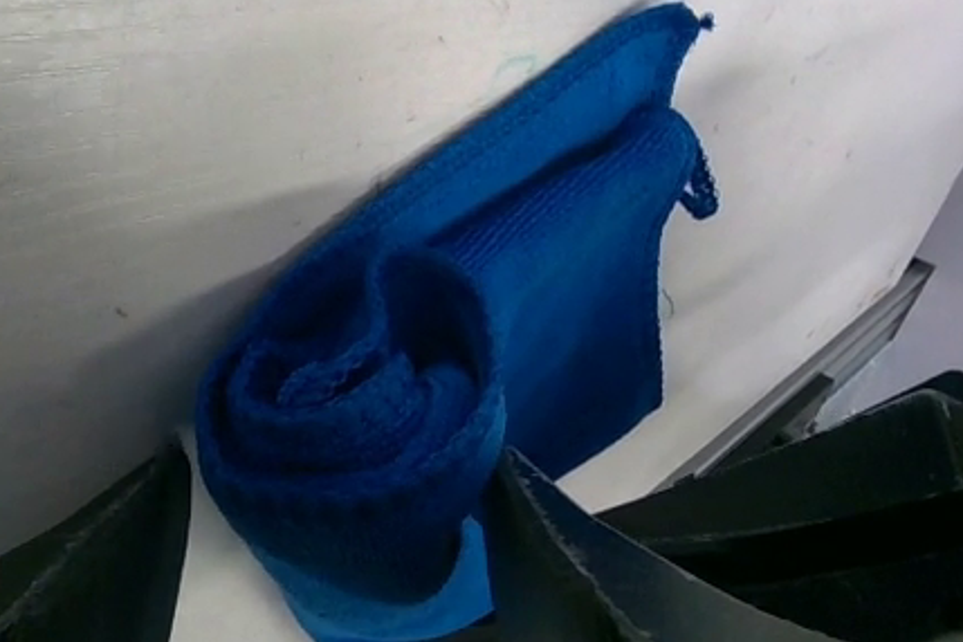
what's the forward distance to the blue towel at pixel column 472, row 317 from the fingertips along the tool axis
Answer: 0.6 inches
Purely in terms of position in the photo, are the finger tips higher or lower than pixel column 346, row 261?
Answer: lower
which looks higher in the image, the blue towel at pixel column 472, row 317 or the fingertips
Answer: the blue towel at pixel column 472, row 317
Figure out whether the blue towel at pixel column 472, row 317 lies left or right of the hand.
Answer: right
